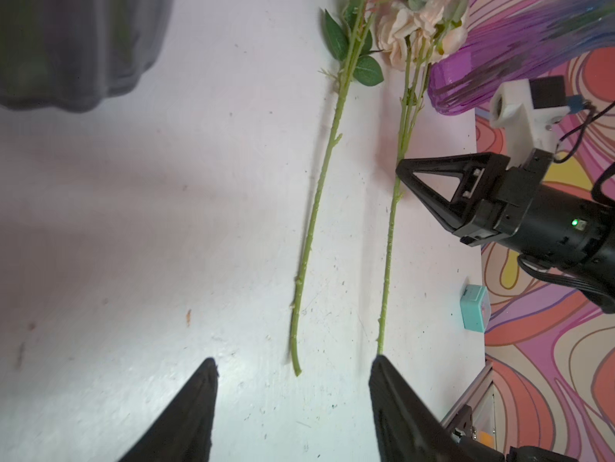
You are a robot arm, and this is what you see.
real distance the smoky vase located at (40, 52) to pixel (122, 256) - 8.4 centimeters.
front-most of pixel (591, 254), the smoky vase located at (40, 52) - The smoky vase located at (40, 52).
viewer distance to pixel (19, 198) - 10.0 centimeters.
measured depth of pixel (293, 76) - 21.4 centimeters.
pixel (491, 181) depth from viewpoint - 23.1 centimeters.
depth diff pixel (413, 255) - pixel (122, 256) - 23.9 centimeters.
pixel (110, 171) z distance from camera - 12.3 centimeters.
